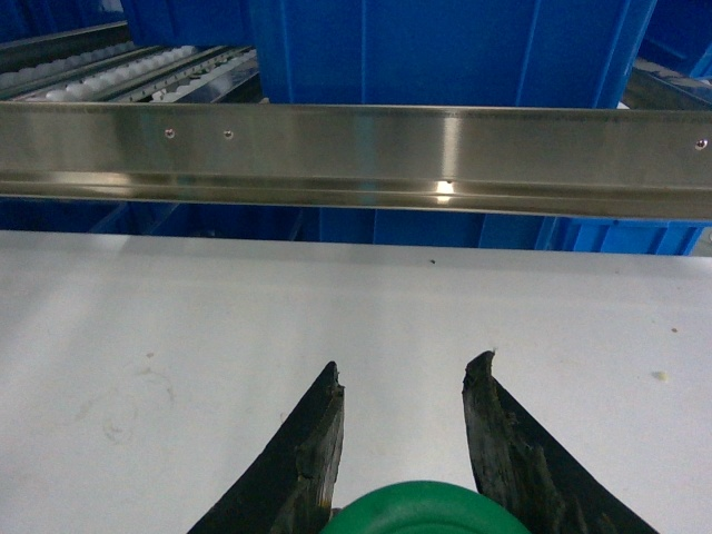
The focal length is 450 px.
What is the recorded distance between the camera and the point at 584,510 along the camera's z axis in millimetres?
61

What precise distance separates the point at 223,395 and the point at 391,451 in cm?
14.9

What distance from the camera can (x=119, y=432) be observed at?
1.182ft

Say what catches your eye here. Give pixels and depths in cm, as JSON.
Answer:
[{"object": "green button", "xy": [427, 510], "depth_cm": 7.0}]

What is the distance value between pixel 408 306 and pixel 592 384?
17.7 centimetres

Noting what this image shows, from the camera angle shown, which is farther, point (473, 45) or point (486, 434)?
point (473, 45)

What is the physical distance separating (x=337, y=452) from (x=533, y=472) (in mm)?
44

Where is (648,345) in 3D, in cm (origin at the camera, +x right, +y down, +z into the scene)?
(26.6, 6.4, 40.9)

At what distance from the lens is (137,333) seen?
1.427ft

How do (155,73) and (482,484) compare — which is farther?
(155,73)

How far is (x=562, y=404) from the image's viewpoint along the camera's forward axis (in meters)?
0.369

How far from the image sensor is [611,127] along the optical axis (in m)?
0.365

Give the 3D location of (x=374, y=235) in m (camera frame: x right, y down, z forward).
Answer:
(0.026, -0.073, 0.797)

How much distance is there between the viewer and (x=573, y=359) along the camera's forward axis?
400 millimetres

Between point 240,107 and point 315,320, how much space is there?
8.06 inches

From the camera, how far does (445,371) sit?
395 mm

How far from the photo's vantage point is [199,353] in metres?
0.415

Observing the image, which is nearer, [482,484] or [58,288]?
[482,484]
